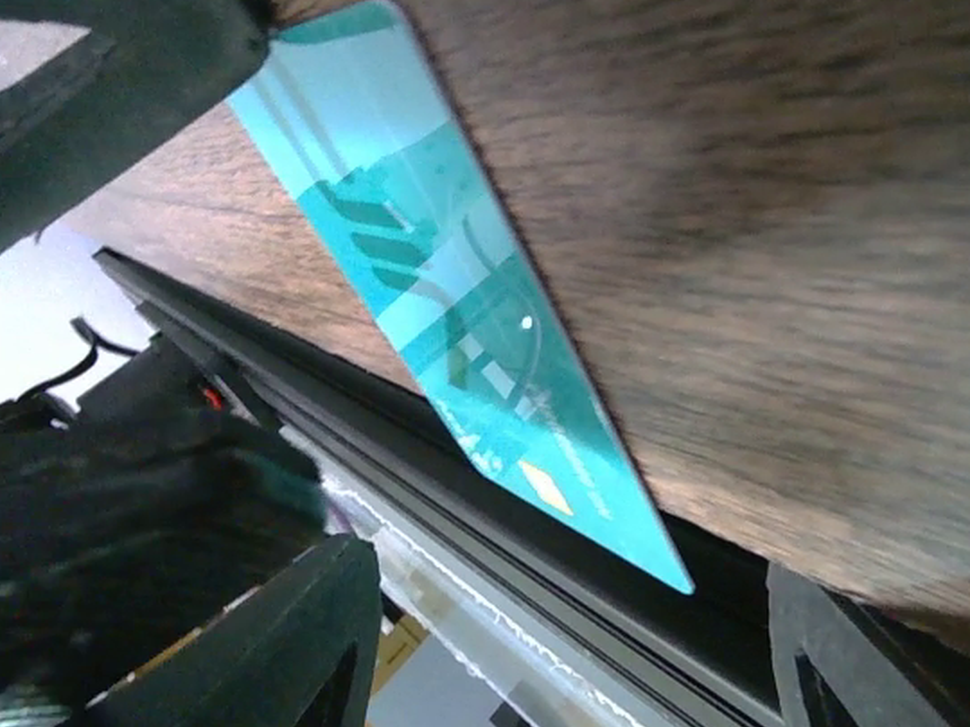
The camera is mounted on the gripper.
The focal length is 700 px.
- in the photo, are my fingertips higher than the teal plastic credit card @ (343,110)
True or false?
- False.
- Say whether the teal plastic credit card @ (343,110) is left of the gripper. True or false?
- True.
